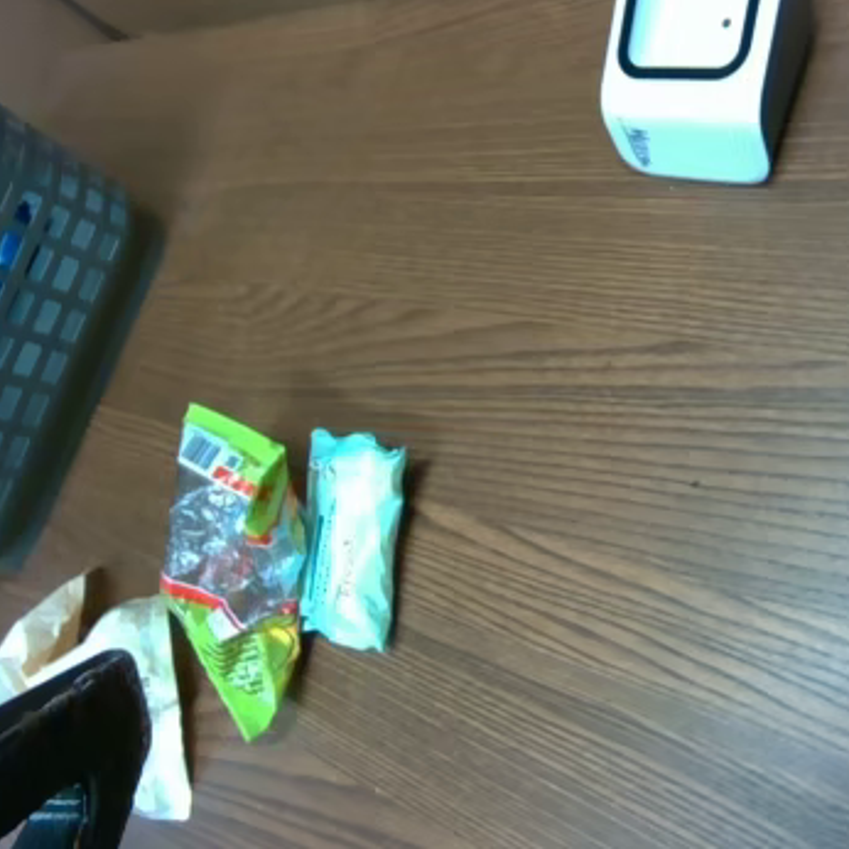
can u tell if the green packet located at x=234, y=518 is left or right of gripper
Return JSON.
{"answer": "left"}
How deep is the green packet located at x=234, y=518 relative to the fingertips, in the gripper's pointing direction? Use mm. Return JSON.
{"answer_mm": 328}
